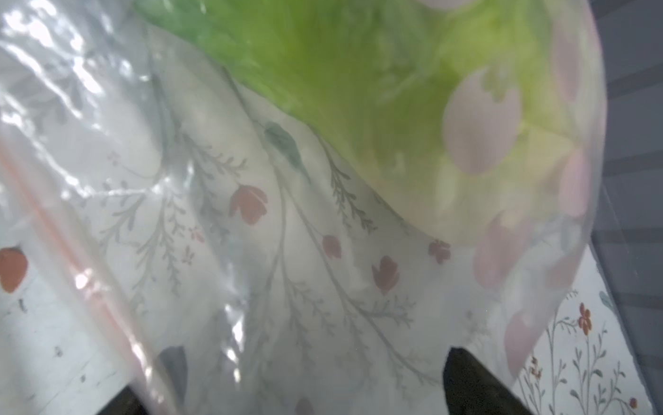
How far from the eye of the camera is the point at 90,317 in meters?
0.098

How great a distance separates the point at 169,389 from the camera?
3.06 inches

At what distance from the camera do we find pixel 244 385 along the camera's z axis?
0.392ft

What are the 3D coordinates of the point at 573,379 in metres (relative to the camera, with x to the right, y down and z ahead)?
(0.159, 0.105, 0.224)

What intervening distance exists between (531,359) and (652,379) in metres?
0.193

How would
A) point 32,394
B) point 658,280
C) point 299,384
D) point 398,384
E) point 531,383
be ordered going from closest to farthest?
point 32,394
point 299,384
point 398,384
point 531,383
point 658,280

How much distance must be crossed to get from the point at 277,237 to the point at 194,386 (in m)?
0.056

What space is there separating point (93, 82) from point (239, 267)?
0.079 m

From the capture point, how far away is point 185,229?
0.115 meters

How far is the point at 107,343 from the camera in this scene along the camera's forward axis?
100 millimetres

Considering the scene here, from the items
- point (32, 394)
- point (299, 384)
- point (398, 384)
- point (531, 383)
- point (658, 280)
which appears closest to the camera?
point (32, 394)

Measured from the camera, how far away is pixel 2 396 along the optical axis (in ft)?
0.291

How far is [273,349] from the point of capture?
0.416 ft

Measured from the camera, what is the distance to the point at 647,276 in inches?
10.64

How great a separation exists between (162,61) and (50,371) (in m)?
0.101

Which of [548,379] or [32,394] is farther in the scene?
[548,379]

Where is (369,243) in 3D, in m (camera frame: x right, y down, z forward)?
(0.017, 0.015, 0.154)

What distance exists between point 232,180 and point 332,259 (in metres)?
0.054

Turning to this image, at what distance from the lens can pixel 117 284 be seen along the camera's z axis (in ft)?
0.335

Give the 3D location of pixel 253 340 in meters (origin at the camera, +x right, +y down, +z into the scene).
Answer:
(-0.030, 0.047, 0.123)

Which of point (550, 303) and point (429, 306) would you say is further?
point (550, 303)

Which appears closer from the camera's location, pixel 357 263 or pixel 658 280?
pixel 357 263

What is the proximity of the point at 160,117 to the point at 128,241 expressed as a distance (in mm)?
43
